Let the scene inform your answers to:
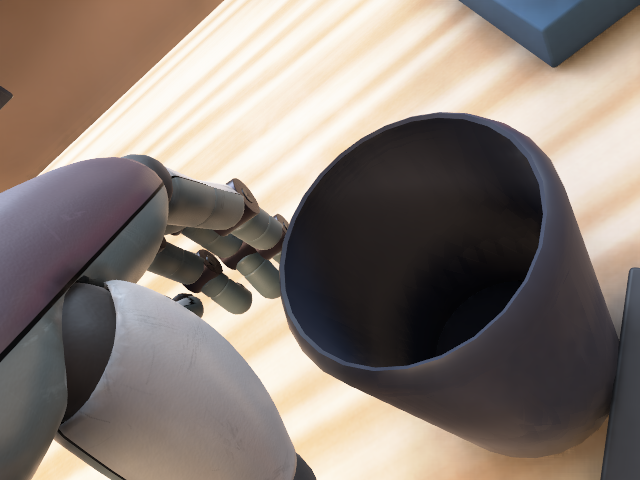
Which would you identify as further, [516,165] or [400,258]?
[400,258]

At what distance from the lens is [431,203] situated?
20.4 centimetres

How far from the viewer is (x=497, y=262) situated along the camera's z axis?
0.244 meters

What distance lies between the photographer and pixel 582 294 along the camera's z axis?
0.450 feet

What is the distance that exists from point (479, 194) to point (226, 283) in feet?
0.367

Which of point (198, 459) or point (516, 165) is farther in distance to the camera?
point (516, 165)

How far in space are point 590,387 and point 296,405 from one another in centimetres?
17.2

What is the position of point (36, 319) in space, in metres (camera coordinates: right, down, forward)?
(-0.039, 0.011, 0.069)

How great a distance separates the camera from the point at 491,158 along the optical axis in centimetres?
16.8

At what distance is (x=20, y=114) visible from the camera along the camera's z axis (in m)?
1.289

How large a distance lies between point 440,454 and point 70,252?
0.698ft

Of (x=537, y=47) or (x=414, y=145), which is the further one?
(x=537, y=47)

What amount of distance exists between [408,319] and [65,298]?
184 mm

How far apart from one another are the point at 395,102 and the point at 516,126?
99 millimetres

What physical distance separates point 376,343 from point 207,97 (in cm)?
40.9

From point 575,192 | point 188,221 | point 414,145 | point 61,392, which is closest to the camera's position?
point 61,392

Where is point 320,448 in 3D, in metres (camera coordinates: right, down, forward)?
(0.000, 0.115, 0.277)

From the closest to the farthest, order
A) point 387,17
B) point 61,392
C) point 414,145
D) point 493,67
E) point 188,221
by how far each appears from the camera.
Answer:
point 61,392
point 188,221
point 414,145
point 493,67
point 387,17

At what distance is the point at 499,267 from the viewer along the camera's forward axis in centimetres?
24.8

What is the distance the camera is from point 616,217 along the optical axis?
0.808ft

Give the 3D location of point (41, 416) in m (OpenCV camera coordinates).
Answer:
(-0.036, 0.023, 0.066)

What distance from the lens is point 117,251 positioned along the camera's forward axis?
0.304 ft

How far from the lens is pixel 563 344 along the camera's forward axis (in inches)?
5.39
